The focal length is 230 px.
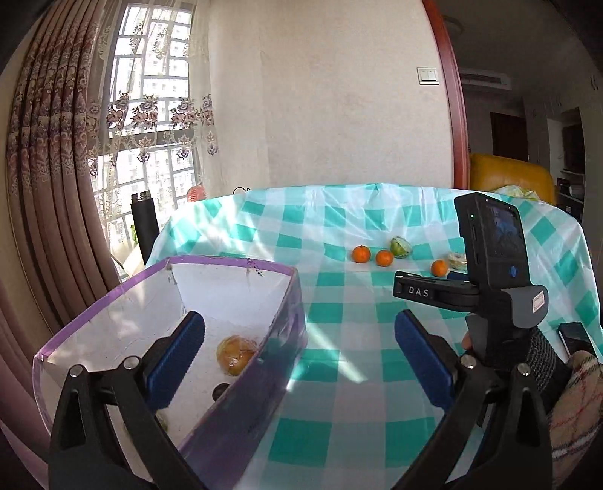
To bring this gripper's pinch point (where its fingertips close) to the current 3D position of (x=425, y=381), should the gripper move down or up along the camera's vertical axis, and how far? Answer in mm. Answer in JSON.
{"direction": "down", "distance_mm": 18}

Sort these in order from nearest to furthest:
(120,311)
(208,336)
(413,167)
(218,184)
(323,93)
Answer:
1. (120,311)
2. (208,336)
3. (413,167)
4. (323,93)
5. (218,184)

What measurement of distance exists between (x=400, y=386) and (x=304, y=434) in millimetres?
125

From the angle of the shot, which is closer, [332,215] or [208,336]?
[208,336]

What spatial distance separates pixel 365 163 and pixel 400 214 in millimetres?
519

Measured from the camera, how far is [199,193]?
0.875 meters

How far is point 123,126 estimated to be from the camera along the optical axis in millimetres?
721

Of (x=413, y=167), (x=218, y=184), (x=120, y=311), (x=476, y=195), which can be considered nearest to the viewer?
(x=476, y=195)

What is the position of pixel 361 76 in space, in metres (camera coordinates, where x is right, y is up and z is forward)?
(0.282, 0.792, 0.836)

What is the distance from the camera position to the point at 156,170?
1.001 meters

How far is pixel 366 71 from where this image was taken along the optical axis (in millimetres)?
813

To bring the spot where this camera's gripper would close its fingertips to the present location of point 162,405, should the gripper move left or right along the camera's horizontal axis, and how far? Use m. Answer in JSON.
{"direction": "left", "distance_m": 0.050}

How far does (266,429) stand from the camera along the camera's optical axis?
0.621ft

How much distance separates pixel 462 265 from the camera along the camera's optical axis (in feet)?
1.394

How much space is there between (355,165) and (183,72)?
1135mm

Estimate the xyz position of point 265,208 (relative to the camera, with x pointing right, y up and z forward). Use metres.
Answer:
(-0.101, 0.111, 0.646)

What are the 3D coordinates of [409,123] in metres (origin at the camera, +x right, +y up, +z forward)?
(0.466, 0.534, 0.818)

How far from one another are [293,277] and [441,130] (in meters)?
0.930

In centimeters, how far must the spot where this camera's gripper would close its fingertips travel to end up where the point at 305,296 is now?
31.1

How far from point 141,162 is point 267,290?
41.19 inches

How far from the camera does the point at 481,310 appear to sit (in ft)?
0.439

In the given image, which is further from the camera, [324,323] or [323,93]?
[323,93]

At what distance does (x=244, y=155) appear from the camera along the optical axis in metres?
1.074

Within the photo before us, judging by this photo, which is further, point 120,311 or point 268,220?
point 268,220

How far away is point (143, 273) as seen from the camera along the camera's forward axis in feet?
1.021

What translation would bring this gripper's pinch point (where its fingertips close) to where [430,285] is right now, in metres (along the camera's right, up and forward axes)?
(0.113, 0.002, 0.047)

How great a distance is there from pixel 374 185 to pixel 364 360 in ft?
1.551
